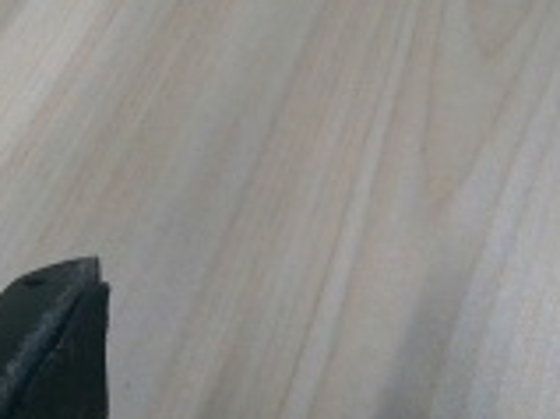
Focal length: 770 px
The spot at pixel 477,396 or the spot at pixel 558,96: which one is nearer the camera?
the spot at pixel 477,396
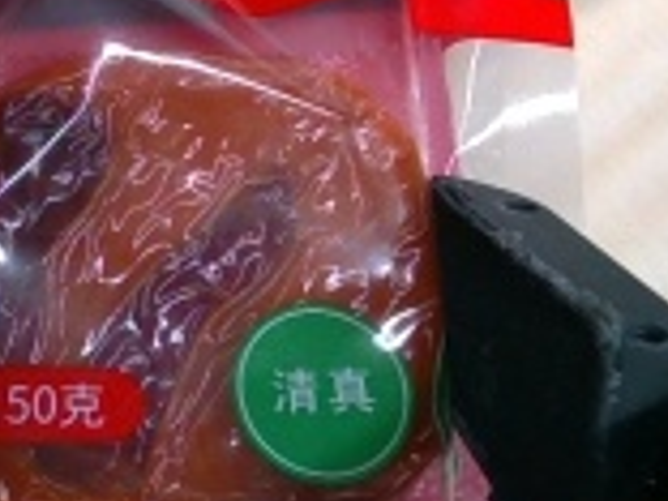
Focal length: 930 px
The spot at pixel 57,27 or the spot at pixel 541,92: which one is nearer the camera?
the spot at pixel 57,27
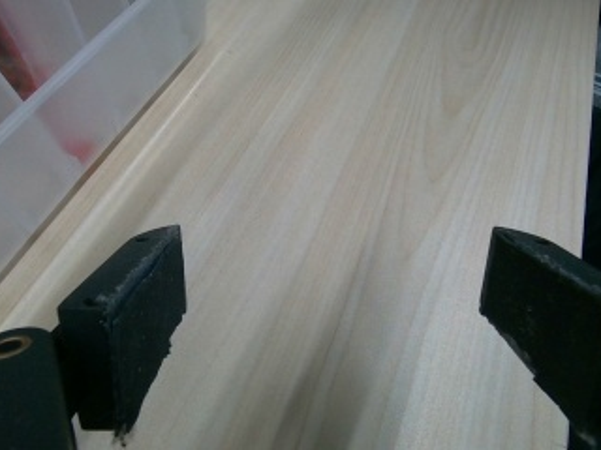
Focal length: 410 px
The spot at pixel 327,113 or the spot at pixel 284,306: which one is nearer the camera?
the spot at pixel 284,306
